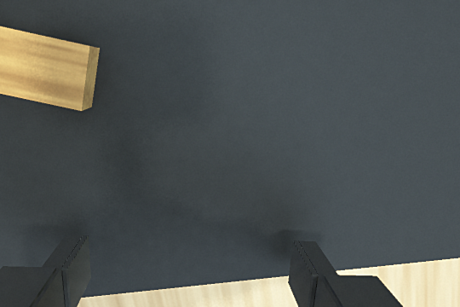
alignment move for the block?
A. 5.7 centimetres to the left; 7.2 centimetres down
B. 5.7 centimetres to the left; 7.2 centimetres up
C. 5.7 centimetres to the right; 7.2 centimetres down
D. 5.7 centimetres to the right; 7.2 centimetres up
B.
Give the sideways, vertical and forward/back distances from the fingertips to the point at <227, 177>.
A. 1.4 centimetres to the right; 2.9 centimetres down; 1.0 centimetres forward
B. 1.4 centimetres to the right; 2.9 centimetres up; 1.0 centimetres forward
B.
Give me the depth of the block.
A. 16.3 centimetres
B. 24.9 centimetres
C. 38.1 centimetres
D. 10.6 centimetres
D.
Determine whether the point at <265, 282> is within 5 centimetres of the end-effector fingertips.
A. No
B. Yes
B.
